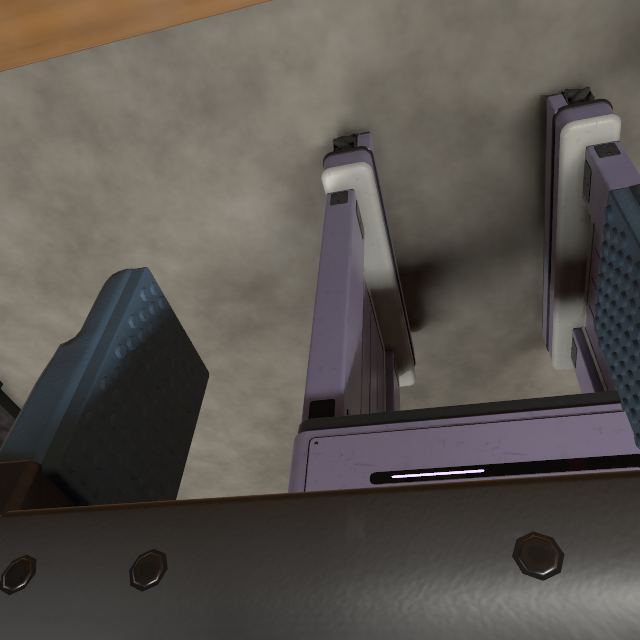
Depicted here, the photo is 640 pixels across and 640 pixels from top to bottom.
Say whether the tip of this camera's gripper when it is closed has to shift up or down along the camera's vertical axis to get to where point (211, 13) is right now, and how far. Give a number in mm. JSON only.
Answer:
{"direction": "up", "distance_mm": 226}

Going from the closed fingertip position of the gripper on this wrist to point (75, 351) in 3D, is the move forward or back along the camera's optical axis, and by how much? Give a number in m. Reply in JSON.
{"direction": "back", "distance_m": 0.020}

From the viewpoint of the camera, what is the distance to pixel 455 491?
0.212ft

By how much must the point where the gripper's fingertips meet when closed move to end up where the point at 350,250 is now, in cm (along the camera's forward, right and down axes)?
(91.9, 4.3, -12.2)

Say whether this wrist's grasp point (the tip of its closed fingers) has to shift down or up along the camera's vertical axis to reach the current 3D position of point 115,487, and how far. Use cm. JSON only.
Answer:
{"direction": "down", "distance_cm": 3.6}

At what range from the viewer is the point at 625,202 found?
0.103m

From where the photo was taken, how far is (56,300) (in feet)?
5.821

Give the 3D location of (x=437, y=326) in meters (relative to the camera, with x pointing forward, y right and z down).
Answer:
(1.740, 0.355, 0.020)

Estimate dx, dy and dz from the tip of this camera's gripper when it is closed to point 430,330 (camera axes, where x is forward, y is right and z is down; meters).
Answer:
(1.624, 0.324, 0.037)

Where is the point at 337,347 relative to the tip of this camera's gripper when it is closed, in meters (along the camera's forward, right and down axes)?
(0.749, 0.014, 0.047)

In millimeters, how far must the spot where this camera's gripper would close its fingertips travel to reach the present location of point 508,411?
608

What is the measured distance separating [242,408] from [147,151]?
1028 mm

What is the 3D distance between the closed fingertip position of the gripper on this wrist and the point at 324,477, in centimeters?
58.0

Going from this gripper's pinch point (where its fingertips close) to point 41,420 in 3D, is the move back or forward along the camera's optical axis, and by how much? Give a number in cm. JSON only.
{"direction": "back", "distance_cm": 3.2}

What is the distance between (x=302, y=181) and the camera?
55.94 inches

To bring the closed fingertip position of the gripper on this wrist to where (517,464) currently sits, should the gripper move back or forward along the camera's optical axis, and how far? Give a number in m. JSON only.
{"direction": "forward", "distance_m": 0.499}

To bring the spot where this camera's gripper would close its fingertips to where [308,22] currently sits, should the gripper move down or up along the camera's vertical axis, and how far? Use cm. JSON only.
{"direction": "up", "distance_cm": 59.6}

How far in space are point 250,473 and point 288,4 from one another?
182.0 centimetres

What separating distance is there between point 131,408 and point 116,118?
138.7 cm

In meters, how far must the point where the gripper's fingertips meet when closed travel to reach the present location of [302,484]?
0.588
